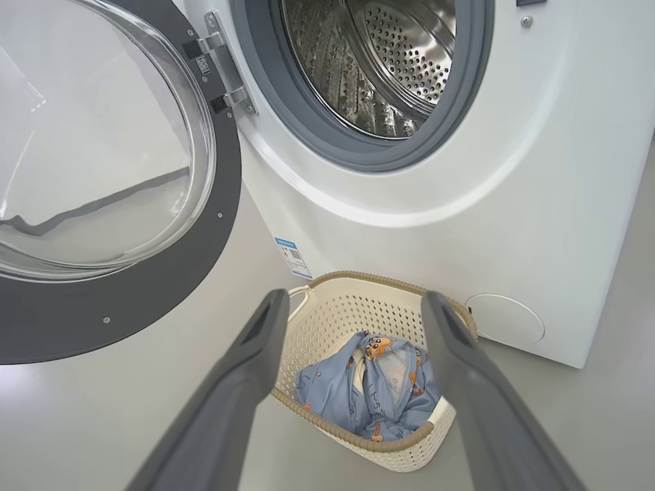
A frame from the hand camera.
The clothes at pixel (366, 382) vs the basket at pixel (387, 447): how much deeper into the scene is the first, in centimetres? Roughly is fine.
Around 13 cm deeper.
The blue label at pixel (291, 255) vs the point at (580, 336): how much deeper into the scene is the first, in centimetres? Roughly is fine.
Around 36 cm deeper.
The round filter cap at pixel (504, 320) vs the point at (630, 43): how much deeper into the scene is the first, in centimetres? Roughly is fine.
Around 24 cm deeper.
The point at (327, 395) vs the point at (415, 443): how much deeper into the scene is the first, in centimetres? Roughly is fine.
Around 11 cm deeper.
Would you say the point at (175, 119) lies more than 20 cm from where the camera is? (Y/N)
Y
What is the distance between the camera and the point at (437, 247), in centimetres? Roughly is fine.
Somewhere near 44 cm.
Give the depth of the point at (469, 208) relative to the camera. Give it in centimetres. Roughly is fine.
Close to 37 cm.
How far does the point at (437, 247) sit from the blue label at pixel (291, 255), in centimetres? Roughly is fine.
Approximately 37 cm.
